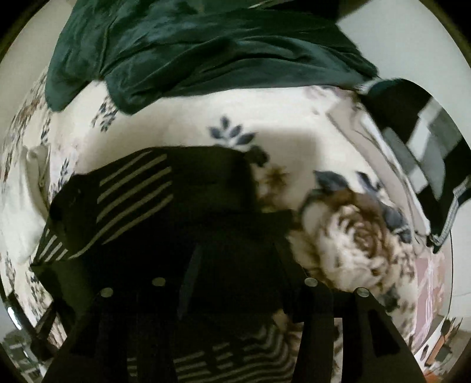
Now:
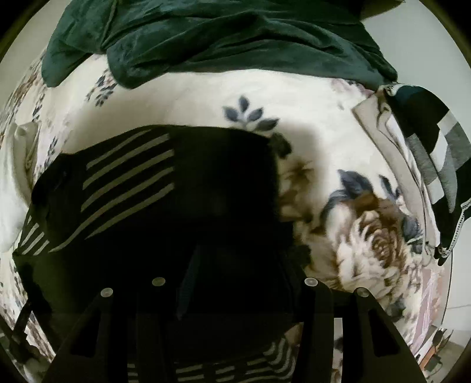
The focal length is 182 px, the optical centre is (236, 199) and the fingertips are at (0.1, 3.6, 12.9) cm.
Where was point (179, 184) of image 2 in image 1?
[177, 195]
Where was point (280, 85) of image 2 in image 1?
[256, 101]
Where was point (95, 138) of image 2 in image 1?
[104, 159]
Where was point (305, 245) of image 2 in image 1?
[286, 240]
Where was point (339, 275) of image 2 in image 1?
[321, 265]
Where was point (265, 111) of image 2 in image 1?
[244, 127]
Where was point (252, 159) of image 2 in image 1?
[234, 169]
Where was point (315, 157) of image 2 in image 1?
[290, 162]
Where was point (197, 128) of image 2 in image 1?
[189, 148]
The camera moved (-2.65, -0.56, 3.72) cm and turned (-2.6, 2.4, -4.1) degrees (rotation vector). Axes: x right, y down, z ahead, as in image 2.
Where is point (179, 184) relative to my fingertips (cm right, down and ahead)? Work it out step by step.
Same point in image 1: (177, 195)
Lens distortion: too large to triangulate
Depth ≈ 16.8 cm
Right of the camera = (x − centre x) × depth ÷ focal length = (179 − 236) × 16.8 ÷ 182 = -5.3 cm
Down from the camera = (y − centre y) × depth ÷ focal length = (184 − 199) × 16.8 ÷ 182 = -1.4 cm
From the fingertips = (right, down, depth) − fingertips = (-5.3, -1.4, 16.8) − (0.1, 3.6, 12.9) = (-5.4, -5.0, 3.9) cm
Would the fingertips close on that exact spot? no
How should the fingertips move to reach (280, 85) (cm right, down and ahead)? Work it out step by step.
Same point in image 1: (256, 101)
Lens distortion: too large to triangulate
Depth ≈ 20.5 cm
Right of the camera ≈ 6.0 cm
Down from the camera ≈ -15.5 cm
From the fingertips = (right, down, depth) − fingertips = (6.0, -15.5, 20.5) − (0.1, 3.6, 12.9) = (5.9, -19.1, 7.6) cm
Would the fingertips close on that exact spot? no
